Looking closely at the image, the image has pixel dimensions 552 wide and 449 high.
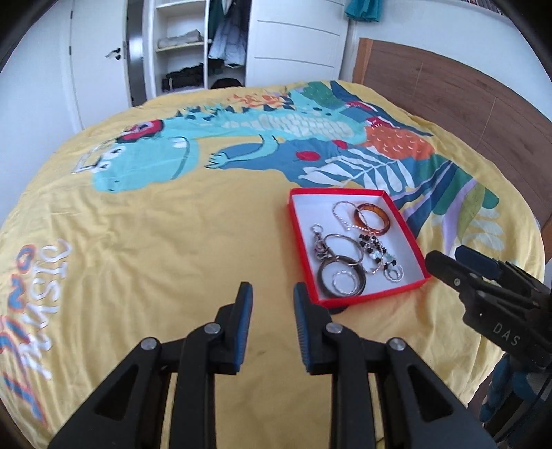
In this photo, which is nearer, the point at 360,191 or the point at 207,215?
the point at 207,215

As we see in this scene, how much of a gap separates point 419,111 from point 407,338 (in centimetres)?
108.3

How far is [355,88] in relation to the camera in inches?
31.80

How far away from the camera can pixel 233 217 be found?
354 mm

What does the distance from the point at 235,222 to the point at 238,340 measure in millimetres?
283

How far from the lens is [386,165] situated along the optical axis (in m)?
0.508

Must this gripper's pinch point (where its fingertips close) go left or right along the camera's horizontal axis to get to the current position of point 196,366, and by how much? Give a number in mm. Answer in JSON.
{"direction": "left", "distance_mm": 25}

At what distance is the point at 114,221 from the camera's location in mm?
325

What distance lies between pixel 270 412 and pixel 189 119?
0.809m

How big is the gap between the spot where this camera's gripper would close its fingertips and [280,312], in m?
0.143

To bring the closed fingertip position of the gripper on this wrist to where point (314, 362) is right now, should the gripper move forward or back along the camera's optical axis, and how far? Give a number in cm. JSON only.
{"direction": "back", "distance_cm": 6.5}

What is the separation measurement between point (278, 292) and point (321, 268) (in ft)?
0.235

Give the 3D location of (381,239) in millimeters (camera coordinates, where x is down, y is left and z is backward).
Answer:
(11, -197, -351)

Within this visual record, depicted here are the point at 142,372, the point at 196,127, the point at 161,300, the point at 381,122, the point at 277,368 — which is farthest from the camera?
the point at 381,122

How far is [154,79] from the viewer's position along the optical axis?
97.1 cm

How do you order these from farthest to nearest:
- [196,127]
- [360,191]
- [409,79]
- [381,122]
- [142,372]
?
[409,79] > [381,122] > [196,127] > [360,191] > [142,372]

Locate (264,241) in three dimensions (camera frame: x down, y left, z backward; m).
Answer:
(0.014, 0.014, -0.326)

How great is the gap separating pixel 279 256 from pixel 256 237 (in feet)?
0.160

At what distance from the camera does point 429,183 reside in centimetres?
45.0

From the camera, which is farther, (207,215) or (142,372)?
(207,215)

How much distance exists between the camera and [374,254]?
0.318 metres

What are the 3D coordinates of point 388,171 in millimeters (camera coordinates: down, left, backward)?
(-163, -309, -491)

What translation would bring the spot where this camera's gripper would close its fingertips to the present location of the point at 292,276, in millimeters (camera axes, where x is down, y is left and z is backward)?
(27, -27, -162)

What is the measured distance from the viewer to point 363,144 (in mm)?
595

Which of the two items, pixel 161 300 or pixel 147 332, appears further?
pixel 161 300

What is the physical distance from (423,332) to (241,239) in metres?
0.318

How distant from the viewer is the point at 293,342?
231 millimetres
